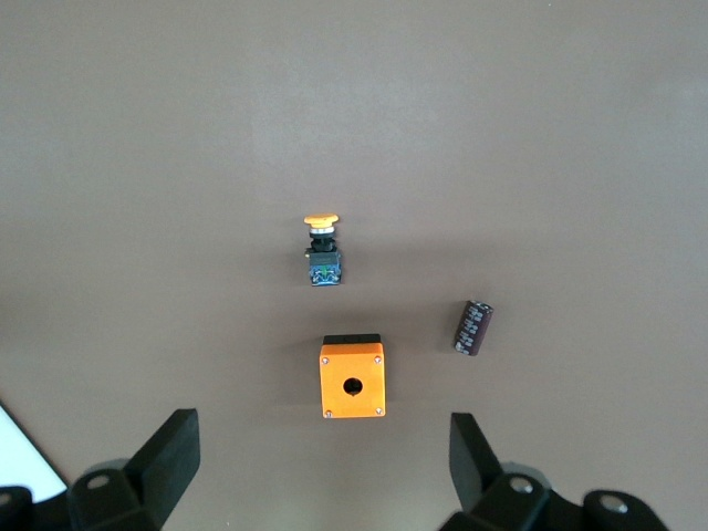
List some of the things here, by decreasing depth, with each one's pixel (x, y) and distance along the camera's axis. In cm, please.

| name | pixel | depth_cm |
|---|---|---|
| black cylindrical capacitor | [471, 330] | 50.8 |
| yellow push button switch | [352, 372] | 48.8 |

